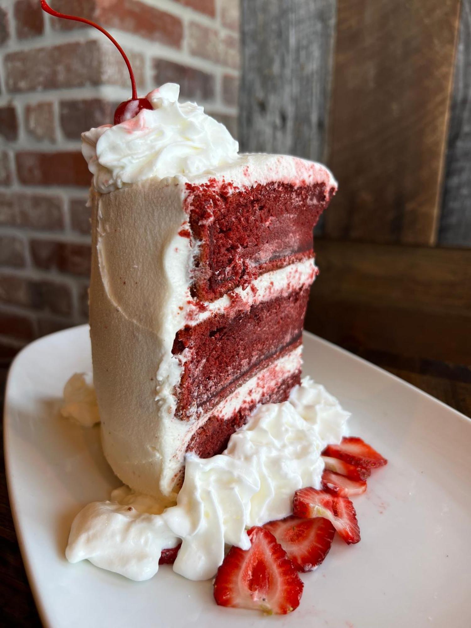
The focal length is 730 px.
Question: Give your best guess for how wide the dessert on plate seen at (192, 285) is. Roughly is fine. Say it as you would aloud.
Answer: eight centimetres

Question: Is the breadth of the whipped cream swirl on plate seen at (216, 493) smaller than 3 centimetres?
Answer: no

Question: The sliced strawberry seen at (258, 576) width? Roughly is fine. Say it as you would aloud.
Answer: three centimetres

